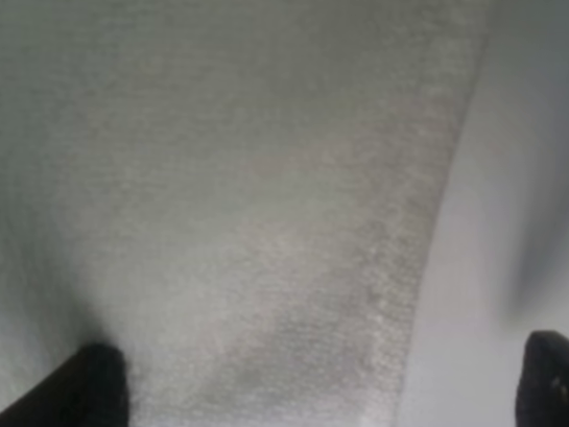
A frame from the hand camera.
### Say how much deeper the point at (209,399) sits than the point at (256,145). I need it in centimeters. Format: JSON
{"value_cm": 2.5}

### Where along the depth axis is the point at (448,259), counting from the camera (centimeters)? Format: JSON
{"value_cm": 11.8}

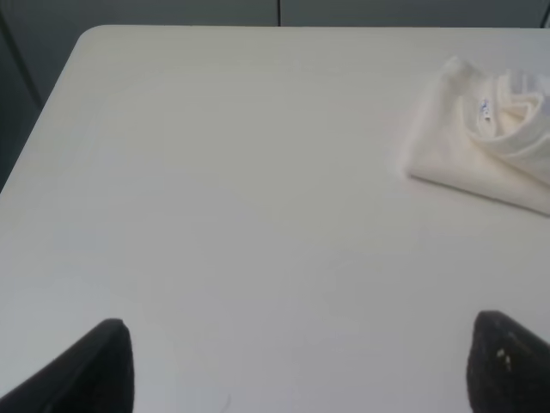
### Say how much deeper the small dark-printed label at pixel (485,109) sits than the point at (47,385). I need it in centimeters. Format: JSON
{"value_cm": 43.8}

### Where along the depth axis is the point at (437,234), counting from the camera (centimeters)? Format: JSON
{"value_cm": 45.9}

